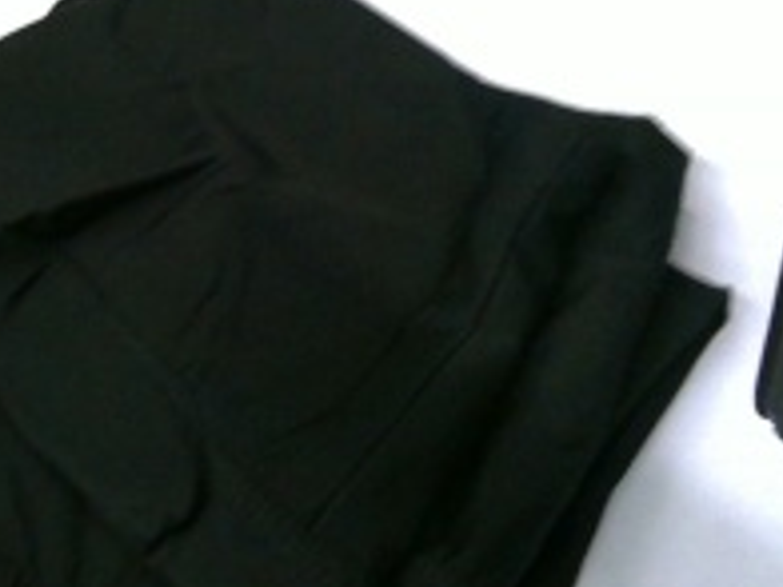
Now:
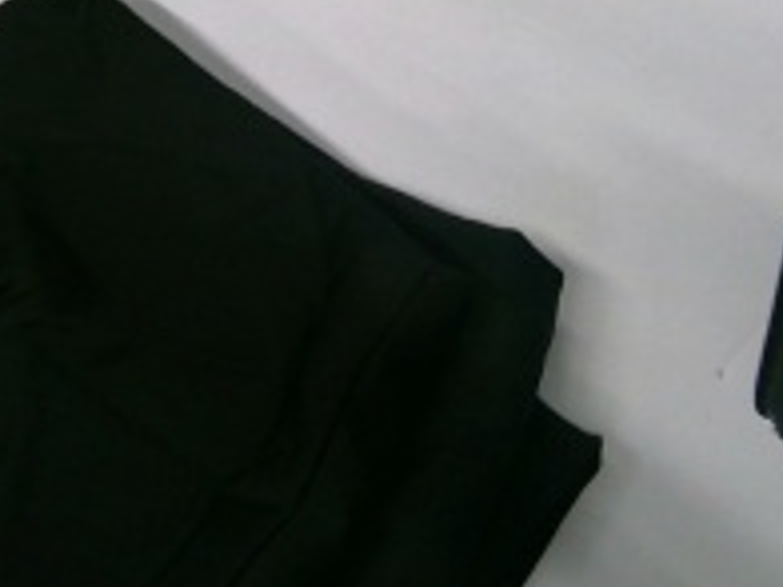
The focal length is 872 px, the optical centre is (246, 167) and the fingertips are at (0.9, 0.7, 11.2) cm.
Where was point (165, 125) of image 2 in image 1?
[323, 47]
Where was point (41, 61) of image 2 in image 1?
out of view
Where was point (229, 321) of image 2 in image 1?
[394, 198]
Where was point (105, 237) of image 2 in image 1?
[275, 138]
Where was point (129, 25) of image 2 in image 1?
out of view
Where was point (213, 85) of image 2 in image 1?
[363, 14]
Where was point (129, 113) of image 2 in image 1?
[289, 39]
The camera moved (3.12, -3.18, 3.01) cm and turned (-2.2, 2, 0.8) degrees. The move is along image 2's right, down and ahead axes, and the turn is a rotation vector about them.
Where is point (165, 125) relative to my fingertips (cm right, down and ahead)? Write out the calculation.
In image 1: (323, 47)
Lens distortion: small
With the camera's turn undone = (323, 47) rotated by (2.2, -2, -0.8) degrees = (291, 12)
Disparity in x = 291 - 165 = 126 px
Pixels from centre = 291 - 246 = 45 px
Depth = (focal length * move right - pixels from centre * move ahead) / disparity = (872 * 3.12 - 45 * 3.01) / 126 = (2720.64 - 135.45) / 126 = 2585.19 / 126 = 20.5 cm
Right of the camera = (x - centre x) * depth / focal length = (165 - 246) * 20.5 / 872 = -1.9 cm
Down from the camera = (y - centre y) * depth / focal length = (125 - 167) * 20.5 / 872 = -1.0 cm
From the fingertips = (right, down, depth) - fingertips = (-1.9, -1.0, 20.5) - (0.9, 0.7, 11.2) = (-2.8, -1.7, 9.3) cm
Between the fingers? no
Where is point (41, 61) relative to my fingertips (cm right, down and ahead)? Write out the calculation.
In image 1: out of view, so can't triangulate
Depth by eye: about 22.0 cm
Right of the camera = (x - centre x) * depth / focal length = (41 - 246) * 22.0 / 872 = -5.2 cm
Down from the camera = (y - centre y) * depth / focal length = (61 - 167) * 22.0 / 872 = -2.7 cm
From the fingertips = (right, down, depth) - fingertips = (-5.2, -2.7, 22.0) - (0.9, 0.7, 11.2) = (-6.1, -3.4, 10.8) cm
Between the fingers? no
